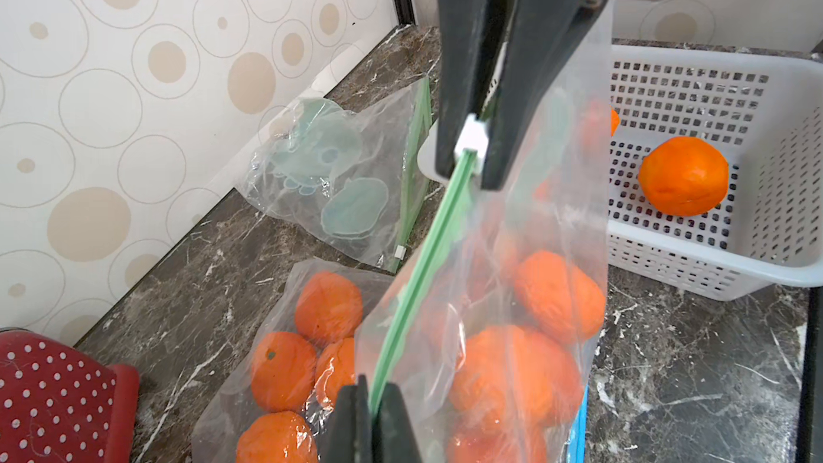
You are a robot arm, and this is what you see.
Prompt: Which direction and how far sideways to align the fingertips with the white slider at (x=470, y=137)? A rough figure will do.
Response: 1 inch to the right

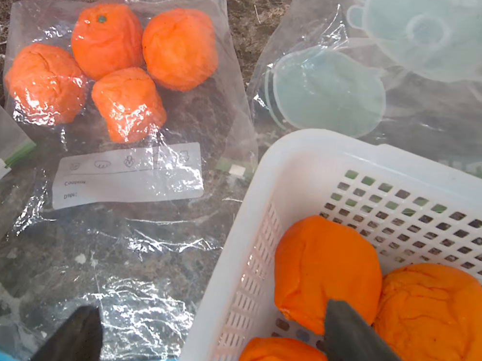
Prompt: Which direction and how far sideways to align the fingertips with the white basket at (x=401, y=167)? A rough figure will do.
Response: 4 inches to the right

